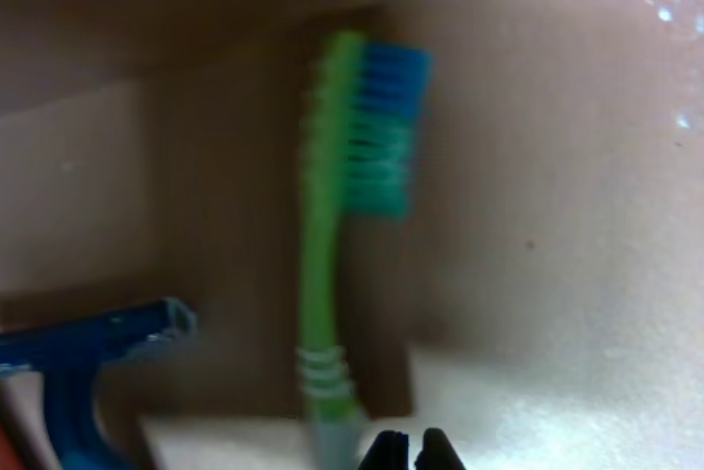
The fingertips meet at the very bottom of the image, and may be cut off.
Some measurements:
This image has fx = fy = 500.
would 1 cm of forward travel leave the gripper short of the toothbrush at x=372, y=77
Return a boolean.
Answer: true
Exercise: find the lateral displacement from the fingertips to the blue razor.
Answer: Probably 6.1 cm to the left.
What would it take, sideways and vertically, for the arm to point at the toothbrush at x=372, y=77?
Answer: Jog 0.4 cm to the left and 6.5 cm up.
how much further does the gripper need to advance to be level with the blue razor
Answer: It's 0.6 cm.
